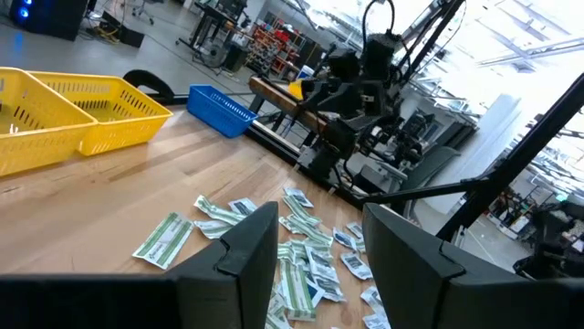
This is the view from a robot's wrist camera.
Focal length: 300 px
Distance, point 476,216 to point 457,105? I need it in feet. about 12.6 feet
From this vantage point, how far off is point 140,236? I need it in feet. about 1.0 feet
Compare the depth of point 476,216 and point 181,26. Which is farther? point 181,26
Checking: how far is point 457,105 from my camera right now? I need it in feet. about 13.0 feet
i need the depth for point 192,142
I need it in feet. about 1.8 feet
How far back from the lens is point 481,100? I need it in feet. about 13.0 feet
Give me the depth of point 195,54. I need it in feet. about 14.2 feet
